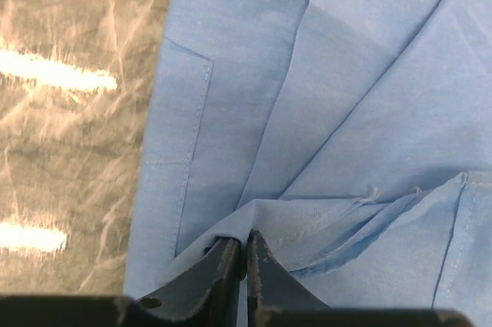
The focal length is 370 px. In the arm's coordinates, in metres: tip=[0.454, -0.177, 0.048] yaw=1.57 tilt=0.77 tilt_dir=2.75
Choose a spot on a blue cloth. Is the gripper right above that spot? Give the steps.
Blue cloth: at (363, 114)
Going straight down, the gripper lands at: (231, 225)
Error right in the picture: about 0.069 m
Error up in the picture: about 0.052 m
Picture right, in the arm's axes = (cos(yaw), sin(yaw)) = (cos(1.57), sin(1.57)) = (0.001, 1.000)
Picture up, in the arm's axes = (-sin(yaw), cos(yaw)) = (-1.000, 0.001)
Move = error right * picture right + error up * picture up = 0.069 * (0.001, 1.000) + 0.052 * (-1.000, 0.001) = (-0.052, 0.069) m
Goal = tip + move = (0.454, -0.177) + (-0.052, 0.069) = (0.402, -0.108) m
Length of the move = sqrt((-0.052)^2 + 0.069^2) = 0.086 m
Lined up (within 0.02 m)? 0.086 >= 0.02, so no
